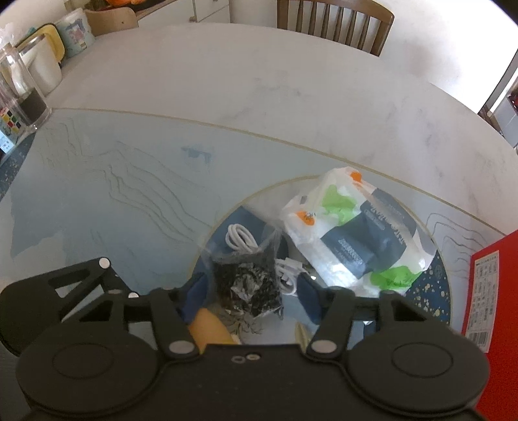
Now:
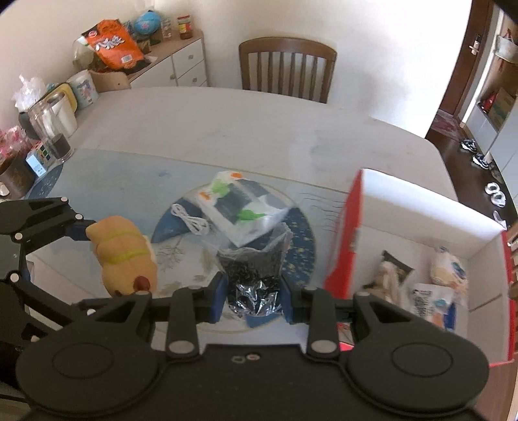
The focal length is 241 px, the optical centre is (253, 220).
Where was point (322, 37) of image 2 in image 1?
out of view
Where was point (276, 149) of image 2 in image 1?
[384, 129]
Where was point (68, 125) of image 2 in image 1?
[48, 78]
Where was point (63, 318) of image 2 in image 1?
on the gripper
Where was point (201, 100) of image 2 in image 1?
[247, 39]
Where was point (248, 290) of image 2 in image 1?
moved
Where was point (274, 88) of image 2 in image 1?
hidden
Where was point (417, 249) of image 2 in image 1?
out of view
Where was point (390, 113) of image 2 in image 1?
hidden
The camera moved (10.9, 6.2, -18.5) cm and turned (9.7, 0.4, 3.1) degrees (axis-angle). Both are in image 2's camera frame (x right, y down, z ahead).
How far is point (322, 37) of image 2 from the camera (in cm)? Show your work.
In image 1: out of view, so can't triangulate
Estimated depth: about 85.3 cm
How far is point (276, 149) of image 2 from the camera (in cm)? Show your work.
In image 1: (384, 129)
Lens distortion: too large to triangulate
Estimated depth: about 45.3 cm
